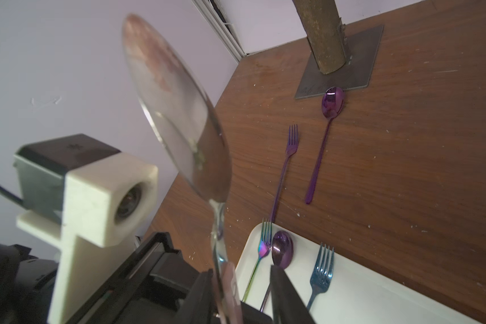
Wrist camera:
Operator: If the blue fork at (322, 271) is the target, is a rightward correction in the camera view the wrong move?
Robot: no
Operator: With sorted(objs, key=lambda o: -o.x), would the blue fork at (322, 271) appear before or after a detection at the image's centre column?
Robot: before
